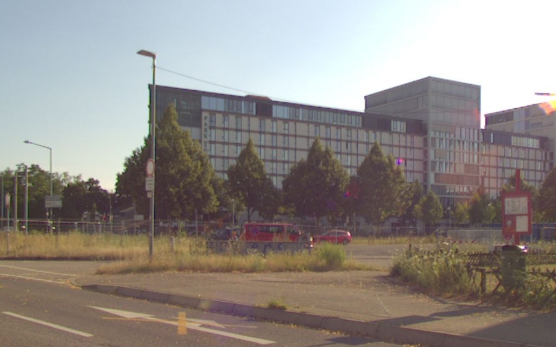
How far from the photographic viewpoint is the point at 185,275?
18096 millimetres

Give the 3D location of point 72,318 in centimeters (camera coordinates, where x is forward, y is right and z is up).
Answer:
(937, -324, -223)

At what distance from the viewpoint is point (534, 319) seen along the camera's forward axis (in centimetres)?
874

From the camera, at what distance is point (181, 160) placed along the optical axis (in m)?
64.4

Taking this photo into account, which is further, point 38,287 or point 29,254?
point 29,254

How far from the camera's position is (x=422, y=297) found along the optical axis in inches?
462

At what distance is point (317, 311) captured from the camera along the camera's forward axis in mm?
9385

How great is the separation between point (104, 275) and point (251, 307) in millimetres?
10930

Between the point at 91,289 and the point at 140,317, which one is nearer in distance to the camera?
the point at 140,317

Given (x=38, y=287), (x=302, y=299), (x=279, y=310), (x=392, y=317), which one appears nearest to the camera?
(x=392, y=317)

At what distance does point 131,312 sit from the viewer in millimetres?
10244

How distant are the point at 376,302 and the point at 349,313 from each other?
159cm

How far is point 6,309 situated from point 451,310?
25.5ft

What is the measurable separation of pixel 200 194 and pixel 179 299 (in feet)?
182

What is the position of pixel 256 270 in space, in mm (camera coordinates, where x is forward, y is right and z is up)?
(19404, -706, -3094)

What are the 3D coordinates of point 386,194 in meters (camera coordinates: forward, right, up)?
(78.69, 14.21, -2.73)

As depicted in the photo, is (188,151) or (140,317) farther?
(188,151)

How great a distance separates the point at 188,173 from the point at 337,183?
66.2 feet

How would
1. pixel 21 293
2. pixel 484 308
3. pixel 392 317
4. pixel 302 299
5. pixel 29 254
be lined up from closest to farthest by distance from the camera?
pixel 392 317, pixel 484 308, pixel 302 299, pixel 21 293, pixel 29 254

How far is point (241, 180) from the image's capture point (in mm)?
70628

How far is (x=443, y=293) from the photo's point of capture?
1186 centimetres

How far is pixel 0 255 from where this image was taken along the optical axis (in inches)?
1173

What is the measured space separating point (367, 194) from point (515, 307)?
68.9 metres
